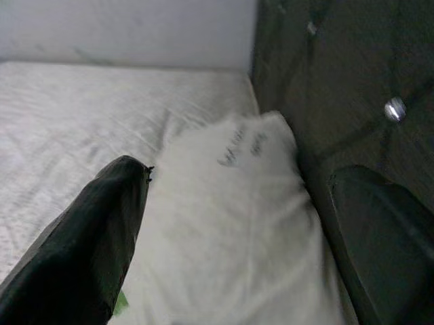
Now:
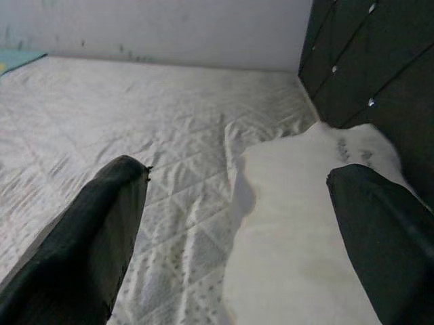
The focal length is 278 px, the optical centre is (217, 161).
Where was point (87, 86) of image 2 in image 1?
[40, 88]
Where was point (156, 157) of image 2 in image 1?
[93, 152]
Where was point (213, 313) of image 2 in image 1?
hidden
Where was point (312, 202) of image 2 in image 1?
[195, 178]
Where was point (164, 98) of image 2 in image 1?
[114, 98]
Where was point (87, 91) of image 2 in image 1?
[40, 93]
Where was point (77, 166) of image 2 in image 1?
[15, 161]
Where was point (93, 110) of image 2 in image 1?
[42, 110]
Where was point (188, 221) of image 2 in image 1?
hidden
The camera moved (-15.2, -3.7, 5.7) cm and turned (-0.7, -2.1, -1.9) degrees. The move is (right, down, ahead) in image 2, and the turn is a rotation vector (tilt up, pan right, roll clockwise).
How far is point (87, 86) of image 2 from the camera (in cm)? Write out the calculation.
In image 1: (40, 88)
Lens distortion: small
With the camera's turn undone = (40, 88) rotated by (0.7, 2.1, 1.9) degrees = (56, 80)
Shift in x = 56 - 87 = -31 px
Pixels from centre = 56 - 217 = -161 px
Depth = (focal length × move right - pixels from centre × move ahead) / shift = (278 × (-15.2) - (-161) × 5.7) / (-31) = (-4225.6 - (-917.7)) / (-31) = -3307.9 / (-31) = 106.7 cm
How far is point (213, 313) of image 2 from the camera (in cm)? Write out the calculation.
In image 1: hidden, so can't triangulate
Depth by eye ≈ 42.7 cm
